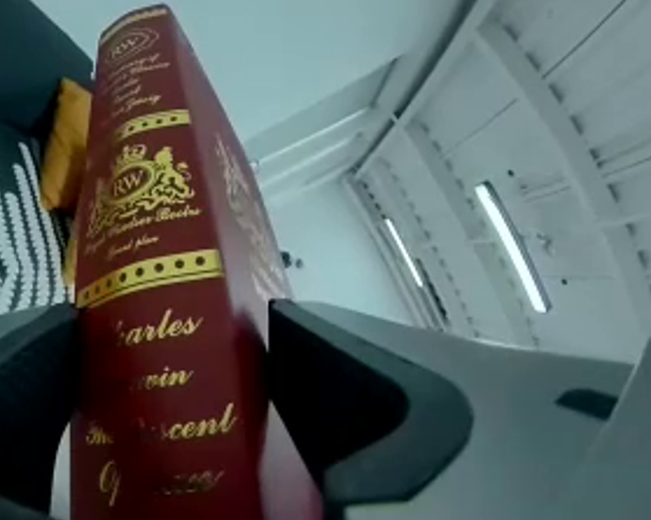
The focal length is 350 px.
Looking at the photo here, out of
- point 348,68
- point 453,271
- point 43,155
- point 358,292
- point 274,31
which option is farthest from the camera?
point 358,292

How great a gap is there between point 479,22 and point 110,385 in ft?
8.58

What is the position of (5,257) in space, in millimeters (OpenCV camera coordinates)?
(-619, 47, 533)

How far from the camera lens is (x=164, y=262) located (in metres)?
0.08

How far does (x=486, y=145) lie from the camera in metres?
3.09

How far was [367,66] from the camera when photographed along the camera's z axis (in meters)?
2.14

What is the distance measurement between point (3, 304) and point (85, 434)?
2.313ft

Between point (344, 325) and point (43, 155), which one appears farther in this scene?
point (43, 155)

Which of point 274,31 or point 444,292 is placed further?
point 444,292

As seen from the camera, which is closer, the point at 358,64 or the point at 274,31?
the point at 274,31

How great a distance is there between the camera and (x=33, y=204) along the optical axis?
67.7cm

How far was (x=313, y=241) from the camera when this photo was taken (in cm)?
556.9

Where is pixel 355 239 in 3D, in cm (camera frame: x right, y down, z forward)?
(46.7, -31.5, 583.2)

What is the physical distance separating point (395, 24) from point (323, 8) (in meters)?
0.73

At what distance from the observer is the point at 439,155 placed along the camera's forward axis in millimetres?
3824

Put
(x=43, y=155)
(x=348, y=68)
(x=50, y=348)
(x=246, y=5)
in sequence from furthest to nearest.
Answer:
(x=348, y=68) > (x=246, y=5) > (x=43, y=155) > (x=50, y=348)

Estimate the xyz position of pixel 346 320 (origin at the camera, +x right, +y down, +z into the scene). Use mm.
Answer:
(5, 14, 91)

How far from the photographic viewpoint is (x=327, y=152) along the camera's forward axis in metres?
4.36

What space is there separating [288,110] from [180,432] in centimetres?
221.4

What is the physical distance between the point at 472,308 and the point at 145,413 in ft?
18.05

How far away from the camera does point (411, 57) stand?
2524 mm

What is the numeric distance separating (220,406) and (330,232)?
18.408 feet

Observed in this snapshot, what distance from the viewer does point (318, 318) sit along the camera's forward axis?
3.61 inches
